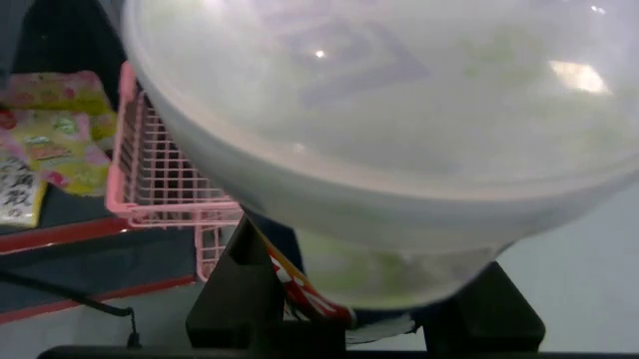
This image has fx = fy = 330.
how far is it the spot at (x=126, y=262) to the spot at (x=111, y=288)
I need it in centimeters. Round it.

8

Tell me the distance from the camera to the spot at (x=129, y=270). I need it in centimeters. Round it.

101

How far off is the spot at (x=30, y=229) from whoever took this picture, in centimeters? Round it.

65

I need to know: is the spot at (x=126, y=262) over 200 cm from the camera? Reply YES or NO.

NO.

